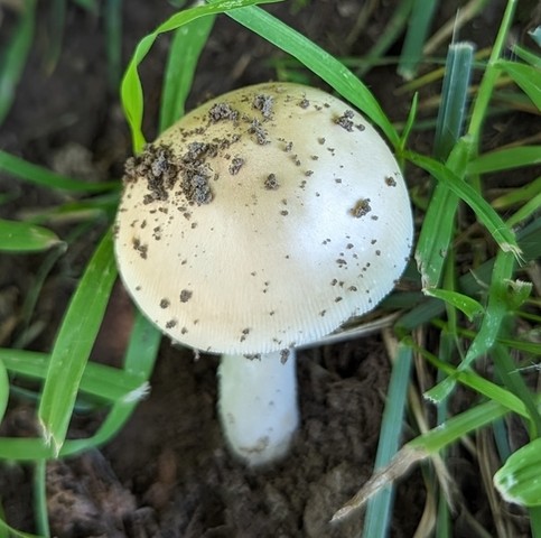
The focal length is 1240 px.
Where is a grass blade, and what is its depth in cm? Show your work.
Location: (76, 343)
Opposite edges: (47, 442), (110, 231)
Size in pixels = sqrt((110 - 47)**2 + (442 - 231)**2) = 220 px
Physical size ~ 4.0 cm
Depth = focal length * physical size / size in pixels = 1240 * 4.0 / 220 = 22.5 cm
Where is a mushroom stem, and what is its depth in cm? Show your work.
Location: (258, 406)
Opposite edges: (257, 358), (259, 465)
Size in pixels = sqrt((259 - 257)**2 + (465 - 358)**2) = 107 px
Physical size ~ 2.1 cm
Depth = focal length * physical size / size in pixels = 1240 * 2.1 / 107 = 24.3 cm
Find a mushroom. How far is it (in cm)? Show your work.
Location: (263, 241)
Opposite edges: (233, 453), (290, 83)
Size in pixels = sqrt((290 - 233)**2 + (453 - 83)**2) = 374 px
Physical size ~ 6.1 cm
Depth = focal length * physical size / size in pixels = 1240 * 6.1 / 374 = 20.2 cm
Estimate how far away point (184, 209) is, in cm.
20.0
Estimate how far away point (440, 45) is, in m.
0.261
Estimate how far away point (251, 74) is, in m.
0.282
